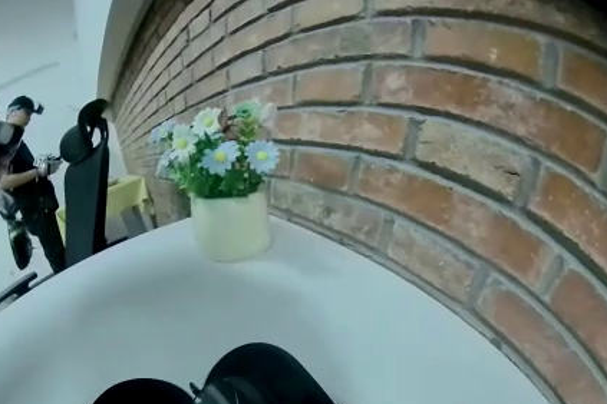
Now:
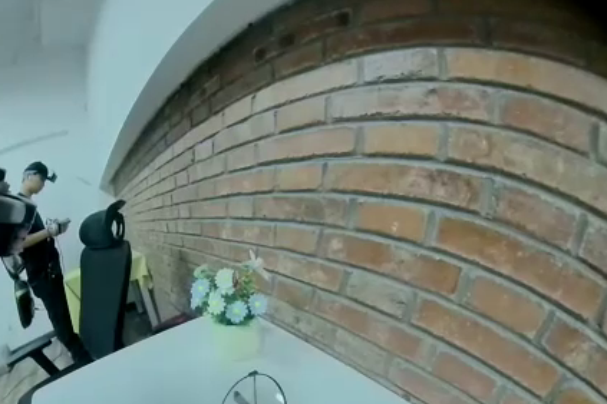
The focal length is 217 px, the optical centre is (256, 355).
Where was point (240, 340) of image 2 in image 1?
[234, 226]
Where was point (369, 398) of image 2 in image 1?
[445, 336]
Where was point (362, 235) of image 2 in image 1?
[438, 65]
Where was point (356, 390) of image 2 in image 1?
[424, 319]
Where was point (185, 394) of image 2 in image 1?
[140, 311]
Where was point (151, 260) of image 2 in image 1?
[150, 179]
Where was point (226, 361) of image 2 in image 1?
[212, 265]
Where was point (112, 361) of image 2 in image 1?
[67, 278]
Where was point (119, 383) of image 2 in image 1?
[65, 302]
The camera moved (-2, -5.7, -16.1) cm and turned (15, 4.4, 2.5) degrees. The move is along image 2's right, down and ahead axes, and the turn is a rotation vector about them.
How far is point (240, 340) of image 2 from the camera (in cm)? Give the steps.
In image 1: (234, 226)
Lens distortion: too large to triangulate
Depth by eye: about 42.6 cm
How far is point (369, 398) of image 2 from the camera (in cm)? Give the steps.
In image 1: (445, 336)
Lens distortion: too large to triangulate
Depth by eye: about 35.9 cm
